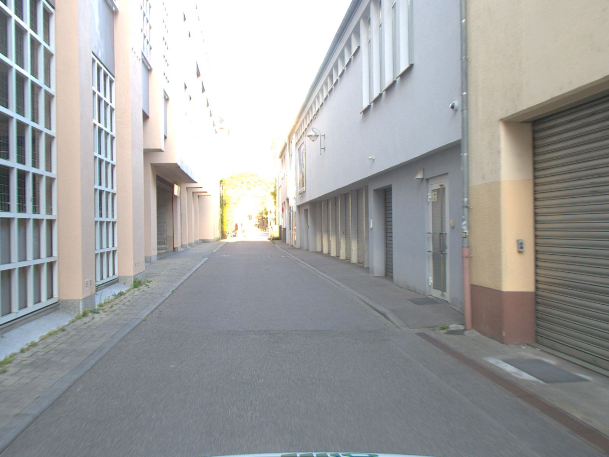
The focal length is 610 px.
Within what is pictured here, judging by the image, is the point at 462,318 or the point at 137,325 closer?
the point at 137,325

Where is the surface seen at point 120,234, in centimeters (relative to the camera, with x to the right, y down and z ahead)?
(-416, 12, 1385)

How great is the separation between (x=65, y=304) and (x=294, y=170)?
31922mm

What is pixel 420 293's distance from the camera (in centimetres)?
1252

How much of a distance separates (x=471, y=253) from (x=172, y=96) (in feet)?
55.3

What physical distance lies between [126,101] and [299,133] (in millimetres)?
24428

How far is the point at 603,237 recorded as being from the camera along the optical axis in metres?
6.80

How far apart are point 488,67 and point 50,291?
7065mm

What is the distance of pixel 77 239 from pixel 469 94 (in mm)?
6304

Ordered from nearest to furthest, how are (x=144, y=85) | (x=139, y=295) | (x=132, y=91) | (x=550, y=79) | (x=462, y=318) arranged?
(x=550, y=79) < (x=462, y=318) < (x=139, y=295) < (x=132, y=91) < (x=144, y=85)

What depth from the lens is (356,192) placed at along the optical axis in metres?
23.1

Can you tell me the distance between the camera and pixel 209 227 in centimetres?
5206

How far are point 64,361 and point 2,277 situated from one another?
1.44 meters

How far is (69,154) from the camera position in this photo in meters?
9.45

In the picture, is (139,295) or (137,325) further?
(139,295)

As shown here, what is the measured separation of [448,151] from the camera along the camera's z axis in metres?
11.0

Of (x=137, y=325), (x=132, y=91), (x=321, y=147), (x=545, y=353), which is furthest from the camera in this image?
(x=321, y=147)

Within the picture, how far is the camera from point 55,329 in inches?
322

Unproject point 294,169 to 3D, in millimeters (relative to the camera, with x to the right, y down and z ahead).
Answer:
(-656, -3756, 40906)

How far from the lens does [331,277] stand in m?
17.6

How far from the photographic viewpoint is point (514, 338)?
8.17m

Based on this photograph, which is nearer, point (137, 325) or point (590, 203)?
point (590, 203)

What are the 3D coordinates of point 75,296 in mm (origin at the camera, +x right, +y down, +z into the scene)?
(-3559, 1013, 9516)
